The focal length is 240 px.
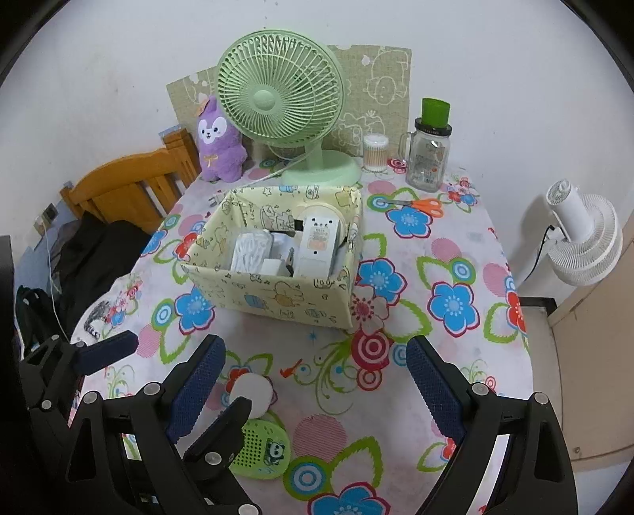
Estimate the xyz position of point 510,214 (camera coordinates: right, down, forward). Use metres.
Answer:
(0.615, -0.178, 0.569)

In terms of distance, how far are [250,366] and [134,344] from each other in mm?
162

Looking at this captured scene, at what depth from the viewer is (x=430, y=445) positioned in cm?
19.4

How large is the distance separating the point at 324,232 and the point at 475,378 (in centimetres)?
26.9

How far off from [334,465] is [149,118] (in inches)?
34.77

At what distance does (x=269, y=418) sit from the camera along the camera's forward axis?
23.6 cm

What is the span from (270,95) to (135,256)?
32.24 inches

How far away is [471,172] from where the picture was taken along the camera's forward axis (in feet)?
1.682

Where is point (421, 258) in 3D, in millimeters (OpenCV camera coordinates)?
(162, -20, 346)

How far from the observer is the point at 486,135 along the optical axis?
0.418 meters

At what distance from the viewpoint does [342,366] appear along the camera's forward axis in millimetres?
266

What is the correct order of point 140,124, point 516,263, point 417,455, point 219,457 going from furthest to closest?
point 516,263, point 140,124, point 417,455, point 219,457

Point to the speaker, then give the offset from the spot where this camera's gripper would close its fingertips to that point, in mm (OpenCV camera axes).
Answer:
(261, 451), offset (-59, 159, 77)

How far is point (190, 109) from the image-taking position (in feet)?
1.569

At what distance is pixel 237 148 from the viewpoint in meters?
0.497

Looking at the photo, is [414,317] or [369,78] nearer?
[414,317]

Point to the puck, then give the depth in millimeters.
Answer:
[251, 392], 244 millimeters

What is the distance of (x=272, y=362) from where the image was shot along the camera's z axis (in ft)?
0.912

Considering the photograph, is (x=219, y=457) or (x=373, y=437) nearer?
(x=219, y=457)
